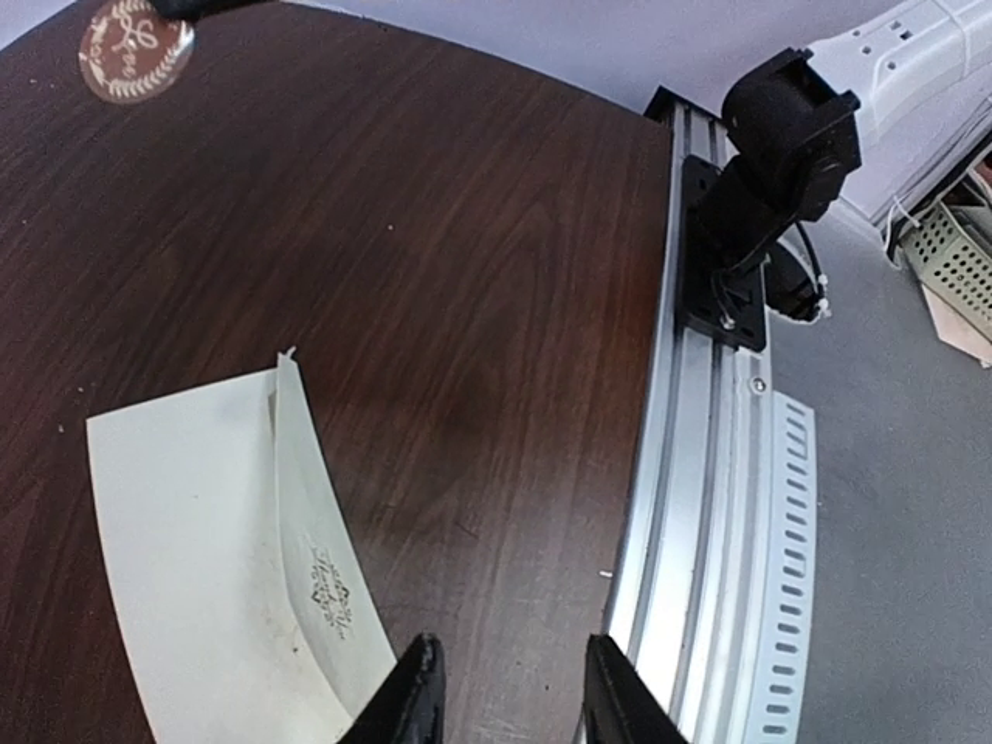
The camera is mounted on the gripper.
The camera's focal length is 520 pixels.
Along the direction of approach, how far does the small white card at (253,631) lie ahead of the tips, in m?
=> 0.057
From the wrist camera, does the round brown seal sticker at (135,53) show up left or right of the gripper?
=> left
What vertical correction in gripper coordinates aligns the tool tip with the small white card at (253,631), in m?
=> down 0.076
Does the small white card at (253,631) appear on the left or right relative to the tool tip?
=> left
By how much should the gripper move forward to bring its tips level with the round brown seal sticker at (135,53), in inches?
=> 1.7
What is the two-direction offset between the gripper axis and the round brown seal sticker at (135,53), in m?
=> left 0.089 and up 0.124
